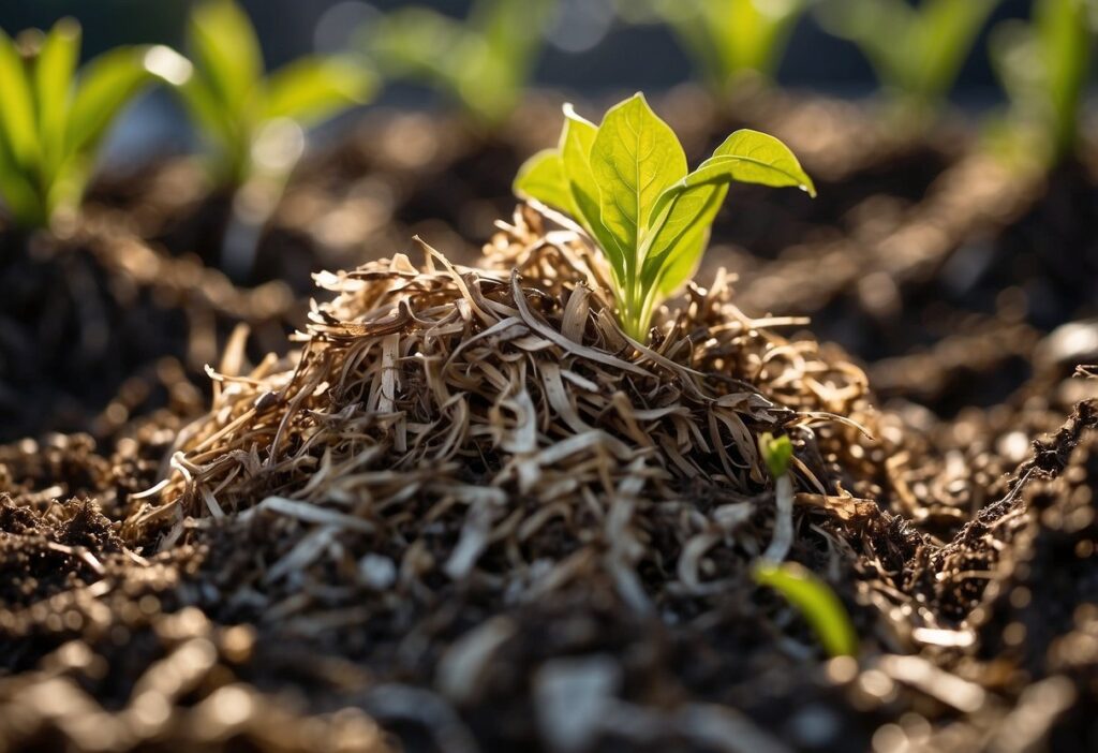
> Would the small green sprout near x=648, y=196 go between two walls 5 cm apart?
No
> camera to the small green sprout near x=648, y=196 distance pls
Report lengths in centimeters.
39.8 cm
